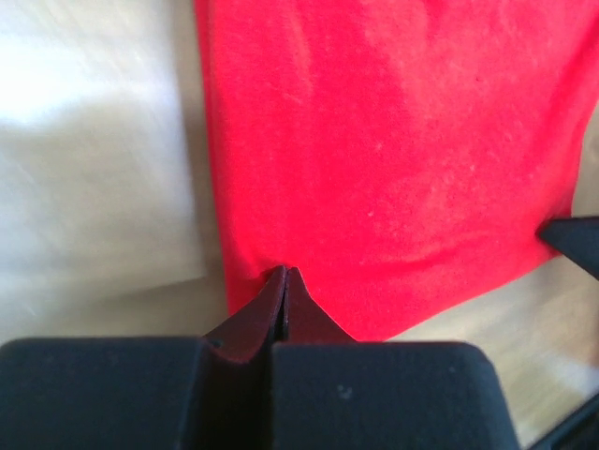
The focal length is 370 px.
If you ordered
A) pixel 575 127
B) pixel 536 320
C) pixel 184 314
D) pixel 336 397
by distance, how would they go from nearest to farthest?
pixel 336 397 → pixel 184 314 → pixel 575 127 → pixel 536 320

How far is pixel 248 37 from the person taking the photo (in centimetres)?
12.3

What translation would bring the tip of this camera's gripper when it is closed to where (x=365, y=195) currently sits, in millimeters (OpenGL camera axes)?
(34, 34, -12)

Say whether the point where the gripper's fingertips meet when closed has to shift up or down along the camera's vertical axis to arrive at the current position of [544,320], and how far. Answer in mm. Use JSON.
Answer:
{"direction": "down", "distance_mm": 54}

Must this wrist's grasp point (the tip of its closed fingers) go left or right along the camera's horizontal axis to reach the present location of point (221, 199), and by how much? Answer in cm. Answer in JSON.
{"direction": "left", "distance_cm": 2.3}

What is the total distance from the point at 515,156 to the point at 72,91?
215mm

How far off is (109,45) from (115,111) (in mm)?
19

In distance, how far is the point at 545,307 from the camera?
28.7 cm

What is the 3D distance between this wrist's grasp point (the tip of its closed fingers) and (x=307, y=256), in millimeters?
12

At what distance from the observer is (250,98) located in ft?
0.42

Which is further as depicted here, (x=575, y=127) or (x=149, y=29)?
(x=575, y=127)

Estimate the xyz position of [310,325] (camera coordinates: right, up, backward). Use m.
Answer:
(0.002, -0.023, -0.086)

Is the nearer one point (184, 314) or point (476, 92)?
point (184, 314)

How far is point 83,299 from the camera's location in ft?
0.39

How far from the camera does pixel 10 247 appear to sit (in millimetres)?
106

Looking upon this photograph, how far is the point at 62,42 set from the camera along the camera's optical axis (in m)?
0.10

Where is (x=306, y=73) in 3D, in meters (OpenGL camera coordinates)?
(0.002, 0.058, -0.136)

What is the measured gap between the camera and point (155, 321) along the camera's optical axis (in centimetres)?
13.2

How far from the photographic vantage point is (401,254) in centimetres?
17.9

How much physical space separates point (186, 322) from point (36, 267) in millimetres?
52

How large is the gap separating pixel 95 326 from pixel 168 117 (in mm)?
74

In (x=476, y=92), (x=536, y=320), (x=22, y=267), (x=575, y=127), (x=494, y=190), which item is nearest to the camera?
(x=22, y=267)

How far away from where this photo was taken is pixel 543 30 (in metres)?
0.20

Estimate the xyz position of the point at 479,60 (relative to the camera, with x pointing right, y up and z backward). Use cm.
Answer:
(8.8, 8.3, -17.9)

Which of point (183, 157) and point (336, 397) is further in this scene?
point (183, 157)

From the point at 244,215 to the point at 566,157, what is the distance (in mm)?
218

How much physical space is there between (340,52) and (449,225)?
0.346 ft
